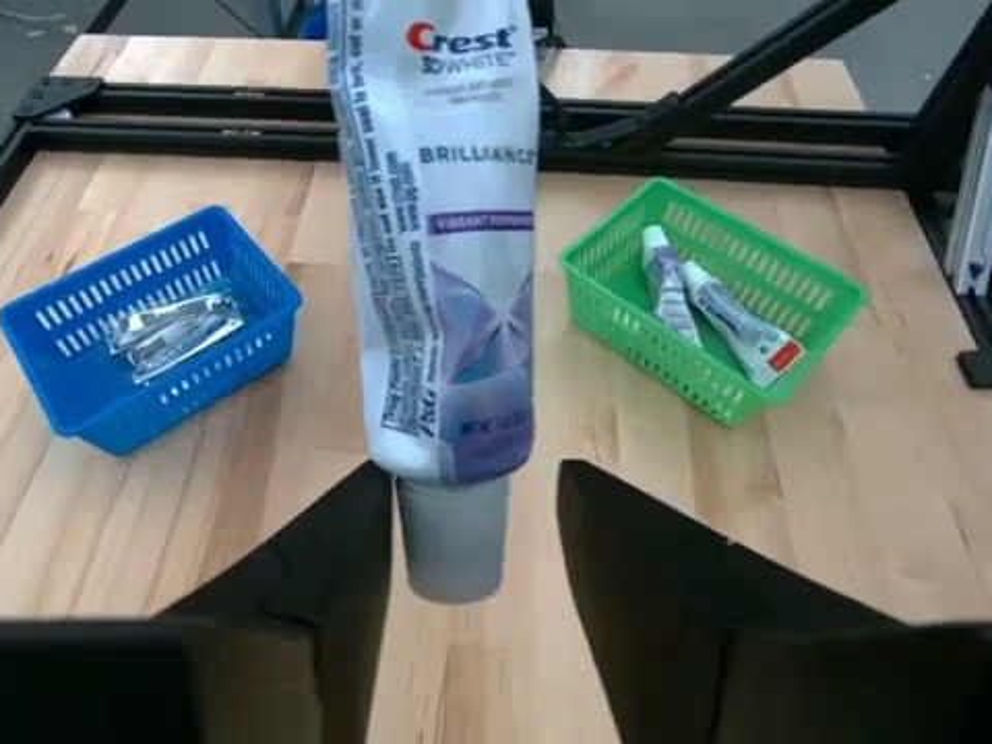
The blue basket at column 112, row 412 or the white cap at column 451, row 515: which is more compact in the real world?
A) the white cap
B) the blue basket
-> A
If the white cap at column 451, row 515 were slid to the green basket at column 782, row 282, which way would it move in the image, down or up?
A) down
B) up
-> B
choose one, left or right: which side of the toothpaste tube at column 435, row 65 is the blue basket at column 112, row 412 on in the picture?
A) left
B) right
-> A
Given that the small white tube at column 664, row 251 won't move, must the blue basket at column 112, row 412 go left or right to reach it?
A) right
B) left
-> A
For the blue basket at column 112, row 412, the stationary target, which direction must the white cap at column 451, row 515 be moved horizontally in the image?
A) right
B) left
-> B
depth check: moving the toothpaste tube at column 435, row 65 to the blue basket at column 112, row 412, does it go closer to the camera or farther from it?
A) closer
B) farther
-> B
